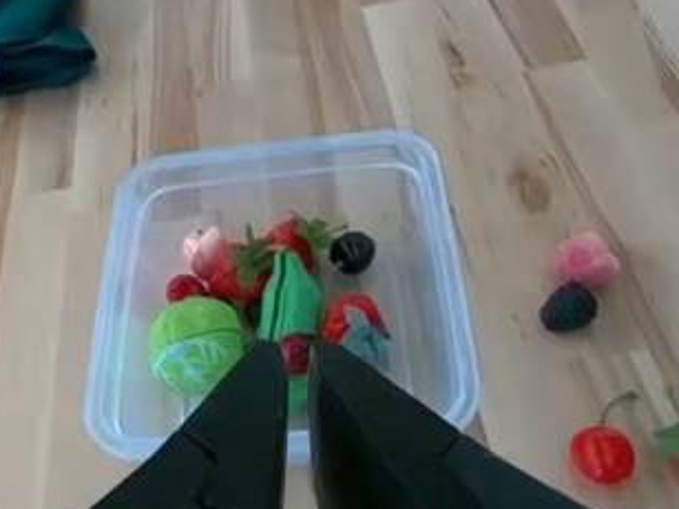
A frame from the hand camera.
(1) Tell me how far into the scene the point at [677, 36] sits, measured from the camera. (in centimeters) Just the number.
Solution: 50.4
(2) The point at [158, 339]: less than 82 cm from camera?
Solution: yes
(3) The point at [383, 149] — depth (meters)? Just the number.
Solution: 0.444
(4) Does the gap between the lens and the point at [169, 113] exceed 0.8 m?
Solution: no
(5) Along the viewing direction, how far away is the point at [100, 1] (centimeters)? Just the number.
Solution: 58.8
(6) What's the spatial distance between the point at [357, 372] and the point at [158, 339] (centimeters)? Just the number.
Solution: 27.6
